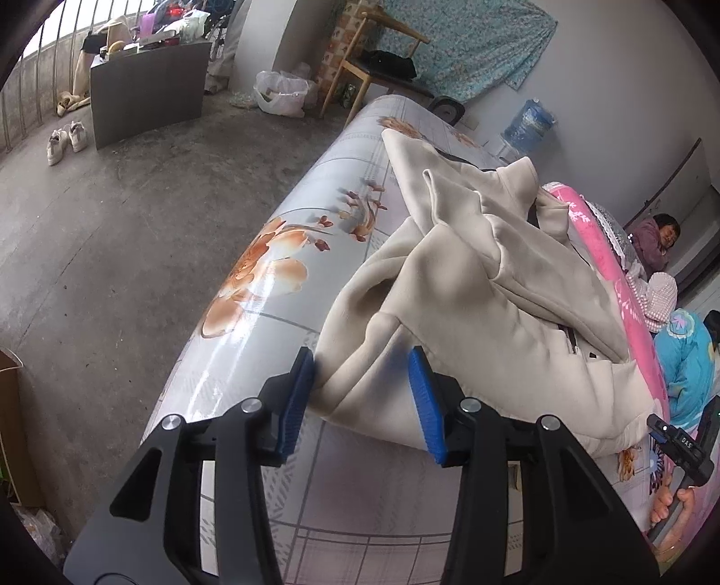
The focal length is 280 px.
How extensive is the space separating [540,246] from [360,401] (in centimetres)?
31.7

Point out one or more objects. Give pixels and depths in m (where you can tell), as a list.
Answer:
- large cream jacket [486, 297]: 0.178 m
- flower-print bed sheet [279, 270]: 0.161 m
- concrete floor [90, 225]
- water bottle [529, 122]
- dark cabinet [144, 86]
- wooden chair [374, 68]: 1.001 m

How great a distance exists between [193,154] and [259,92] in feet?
1.891

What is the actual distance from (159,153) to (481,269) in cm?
118.3

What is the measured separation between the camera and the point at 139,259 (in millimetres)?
567

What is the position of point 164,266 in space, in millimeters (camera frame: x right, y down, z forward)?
(-520, -54, 593)

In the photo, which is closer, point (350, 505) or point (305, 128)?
point (350, 505)

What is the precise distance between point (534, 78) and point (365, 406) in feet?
7.273

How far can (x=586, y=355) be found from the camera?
0.236 metres

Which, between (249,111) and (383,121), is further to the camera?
(249,111)

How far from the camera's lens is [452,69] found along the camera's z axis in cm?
136.2

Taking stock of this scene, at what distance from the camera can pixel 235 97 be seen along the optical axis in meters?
1.182

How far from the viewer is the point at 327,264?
17.1cm

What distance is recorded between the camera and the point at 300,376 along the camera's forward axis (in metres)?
0.096

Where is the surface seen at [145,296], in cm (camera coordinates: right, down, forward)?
(-53.8, 2.3, 53.1)

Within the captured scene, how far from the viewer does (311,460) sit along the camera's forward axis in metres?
0.105

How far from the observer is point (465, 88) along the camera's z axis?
1433 millimetres

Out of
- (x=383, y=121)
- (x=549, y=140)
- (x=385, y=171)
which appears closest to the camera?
(x=385, y=171)
